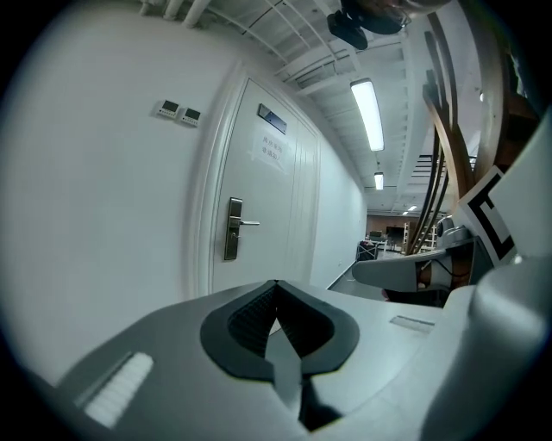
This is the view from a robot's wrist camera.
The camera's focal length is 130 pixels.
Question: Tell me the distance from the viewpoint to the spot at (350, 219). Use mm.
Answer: roughly 2368 mm

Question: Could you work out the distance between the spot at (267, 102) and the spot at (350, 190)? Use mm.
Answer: roughly 2210 mm

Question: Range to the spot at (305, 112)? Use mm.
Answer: roughly 1114 mm

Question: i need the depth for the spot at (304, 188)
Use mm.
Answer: roughly 1129 mm

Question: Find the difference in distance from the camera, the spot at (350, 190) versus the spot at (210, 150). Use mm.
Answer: roughly 1810 mm

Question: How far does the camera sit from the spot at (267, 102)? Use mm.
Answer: roughly 761 mm

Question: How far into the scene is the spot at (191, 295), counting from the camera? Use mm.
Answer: roughly 494 mm

